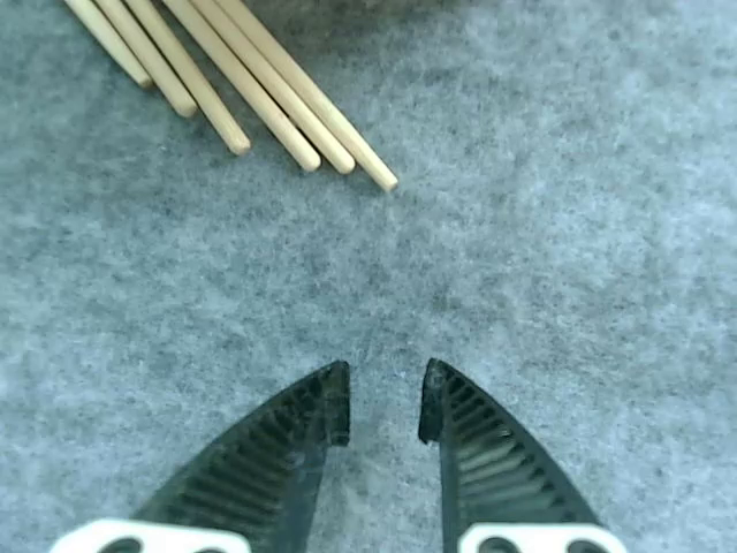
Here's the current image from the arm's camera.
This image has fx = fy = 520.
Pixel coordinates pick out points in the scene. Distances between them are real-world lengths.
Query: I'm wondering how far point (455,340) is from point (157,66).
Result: 0.110 m
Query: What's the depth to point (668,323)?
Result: 0.141 m
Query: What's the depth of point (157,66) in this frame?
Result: 0.143 m
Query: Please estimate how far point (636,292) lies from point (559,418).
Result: 0.040 m
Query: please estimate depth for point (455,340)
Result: 0.139 m
